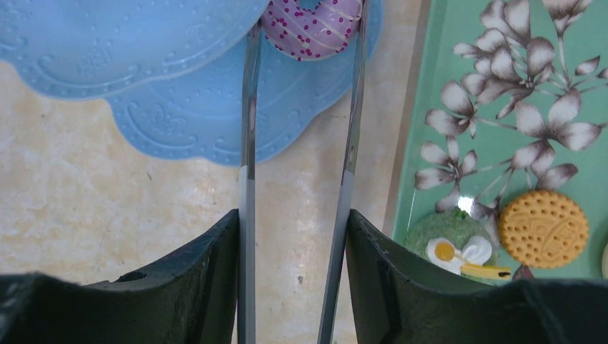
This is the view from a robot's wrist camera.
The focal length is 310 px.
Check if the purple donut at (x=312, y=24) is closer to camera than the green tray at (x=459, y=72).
Yep

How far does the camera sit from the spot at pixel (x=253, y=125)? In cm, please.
15.8 cm

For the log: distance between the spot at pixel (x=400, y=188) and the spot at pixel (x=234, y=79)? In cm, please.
15.0 cm

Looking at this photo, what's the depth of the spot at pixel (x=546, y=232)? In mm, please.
187 mm

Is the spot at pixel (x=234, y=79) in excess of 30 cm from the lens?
Nope

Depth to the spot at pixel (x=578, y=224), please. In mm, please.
184 mm

